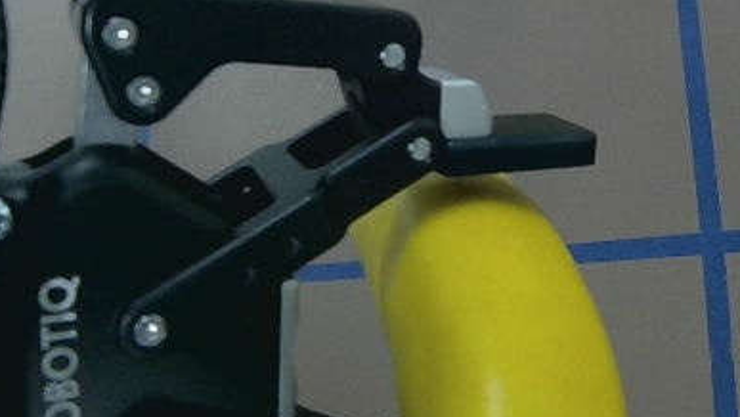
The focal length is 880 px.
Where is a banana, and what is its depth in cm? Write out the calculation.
Position in the image: (509, 391)
Edges: (400, 398), (614, 363)
Span in pixels = sqrt((614 - 400)^2 + (398 - 363)^2) = 217 px
Physical span ≈ 3.6 cm
Depth = focal length * physical span / span in pixels = 880 * 3.6 / 217 = 14.6 cm
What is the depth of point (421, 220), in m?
0.17
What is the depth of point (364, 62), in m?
0.16
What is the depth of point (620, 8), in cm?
45.0
